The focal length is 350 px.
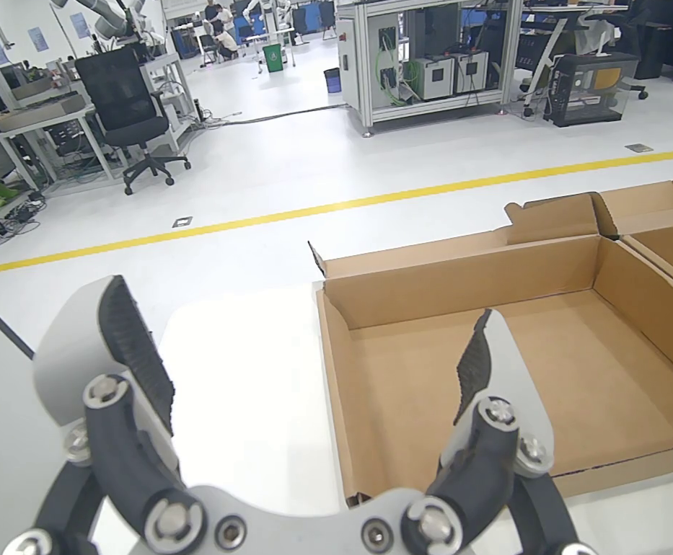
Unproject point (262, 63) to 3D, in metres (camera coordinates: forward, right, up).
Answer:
(5.746, -1.227, 3.600)

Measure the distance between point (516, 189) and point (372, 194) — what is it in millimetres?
816

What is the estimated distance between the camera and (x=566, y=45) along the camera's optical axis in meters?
2.882

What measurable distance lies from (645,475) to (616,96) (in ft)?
11.921

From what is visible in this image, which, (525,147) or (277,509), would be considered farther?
(525,147)

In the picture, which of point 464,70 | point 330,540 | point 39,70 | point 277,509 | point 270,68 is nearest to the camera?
point 330,540

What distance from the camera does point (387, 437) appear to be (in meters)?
0.298

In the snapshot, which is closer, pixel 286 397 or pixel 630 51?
pixel 286 397

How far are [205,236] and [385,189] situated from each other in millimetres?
1162

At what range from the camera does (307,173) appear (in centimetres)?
255.4

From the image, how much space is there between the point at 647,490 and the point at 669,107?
3870 millimetres

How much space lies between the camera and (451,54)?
283.1cm

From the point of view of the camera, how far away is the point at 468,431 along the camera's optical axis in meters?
0.082

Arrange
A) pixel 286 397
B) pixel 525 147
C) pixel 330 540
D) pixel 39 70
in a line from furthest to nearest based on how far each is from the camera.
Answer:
1. pixel 39 70
2. pixel 525 147
3. pixel 286 397
4. pixel 330 540

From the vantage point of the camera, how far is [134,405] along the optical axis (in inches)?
3.02

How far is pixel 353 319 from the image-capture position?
40.3cm

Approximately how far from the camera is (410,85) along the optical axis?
9.722ft

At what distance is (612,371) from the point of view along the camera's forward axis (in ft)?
1.080

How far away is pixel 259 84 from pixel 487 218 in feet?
13.817

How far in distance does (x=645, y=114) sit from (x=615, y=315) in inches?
135.14

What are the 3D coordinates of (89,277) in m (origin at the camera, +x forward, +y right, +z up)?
(1.866, -1.442, 0.007)

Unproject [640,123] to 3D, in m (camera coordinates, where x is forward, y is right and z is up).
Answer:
(2.649, 2.263, 1.145)

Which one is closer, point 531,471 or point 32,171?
point 531,471
